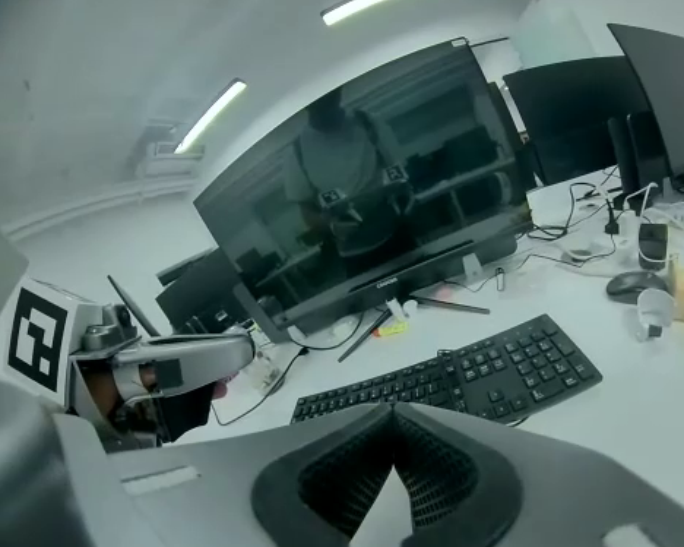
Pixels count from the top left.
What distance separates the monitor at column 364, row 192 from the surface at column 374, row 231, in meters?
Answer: 0.073
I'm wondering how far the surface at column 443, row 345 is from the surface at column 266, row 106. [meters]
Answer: 3.515
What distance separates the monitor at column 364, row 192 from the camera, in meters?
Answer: 0.378
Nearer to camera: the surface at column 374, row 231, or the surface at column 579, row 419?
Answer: surface at column 579, row 419
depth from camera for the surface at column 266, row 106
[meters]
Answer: 2.635
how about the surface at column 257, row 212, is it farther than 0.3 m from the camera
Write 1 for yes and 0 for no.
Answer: 1
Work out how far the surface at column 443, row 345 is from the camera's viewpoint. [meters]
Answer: 0.335
